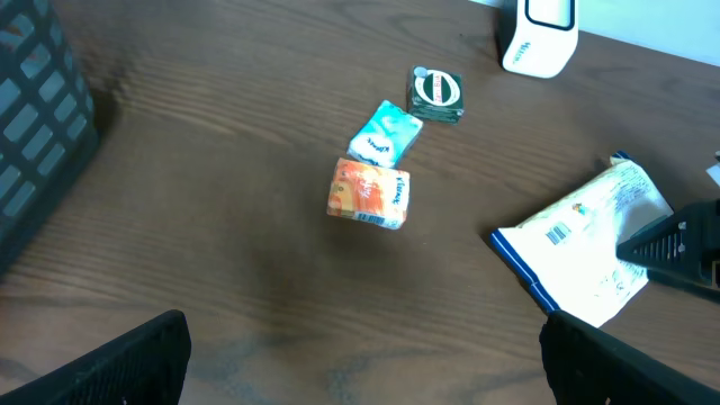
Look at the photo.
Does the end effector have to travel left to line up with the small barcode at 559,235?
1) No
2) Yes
1

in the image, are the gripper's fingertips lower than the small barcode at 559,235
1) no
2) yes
2

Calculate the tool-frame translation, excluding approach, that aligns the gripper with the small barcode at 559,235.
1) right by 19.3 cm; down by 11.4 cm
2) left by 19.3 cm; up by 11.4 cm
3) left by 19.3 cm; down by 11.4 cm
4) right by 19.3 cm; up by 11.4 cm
1

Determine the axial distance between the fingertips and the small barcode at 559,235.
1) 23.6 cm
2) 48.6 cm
1

